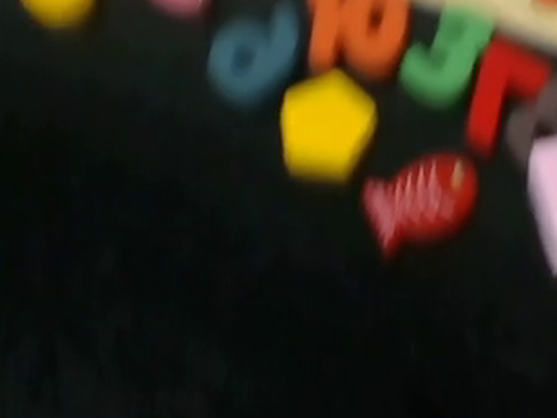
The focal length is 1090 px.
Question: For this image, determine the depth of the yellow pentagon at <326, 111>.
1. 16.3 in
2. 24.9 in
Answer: 1

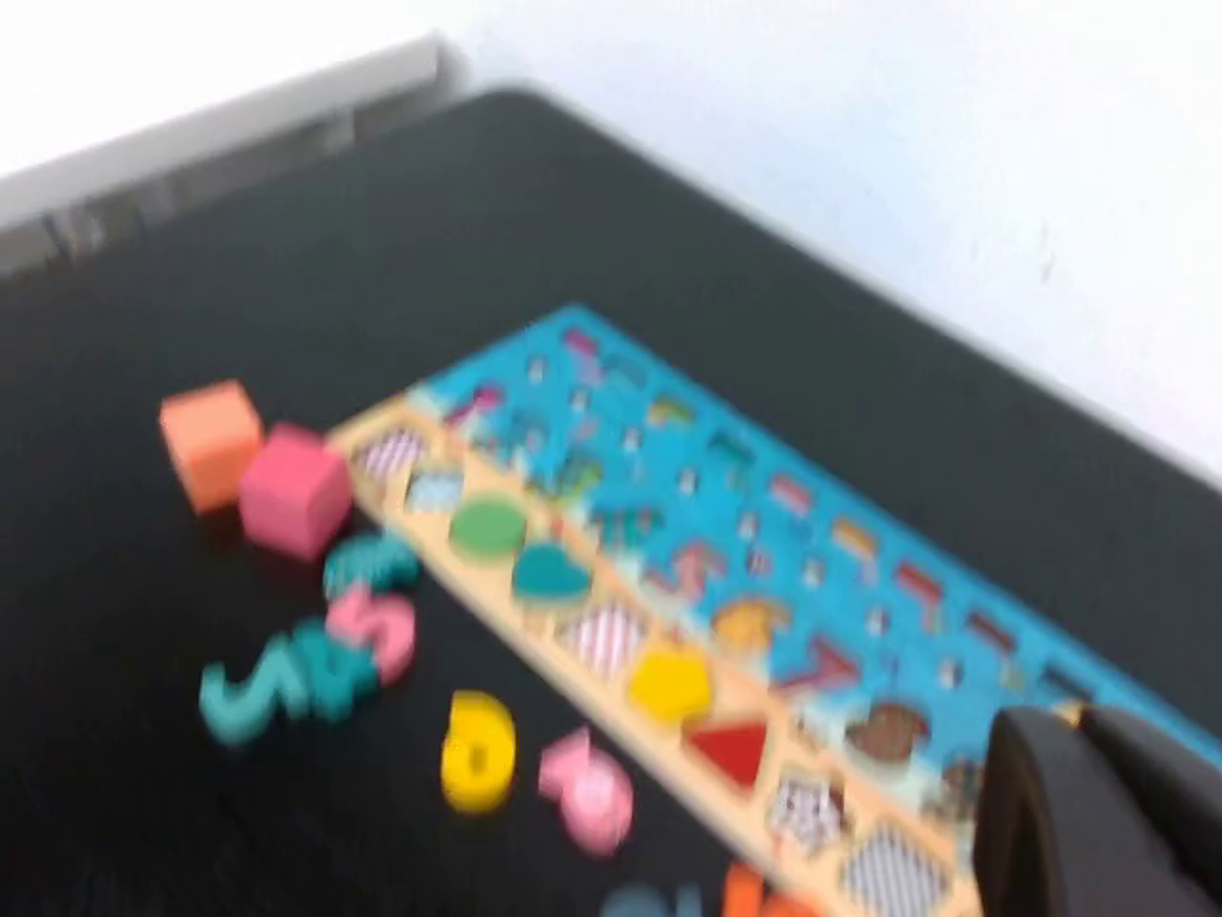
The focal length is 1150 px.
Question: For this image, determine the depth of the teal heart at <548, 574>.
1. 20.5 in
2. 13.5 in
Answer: 1

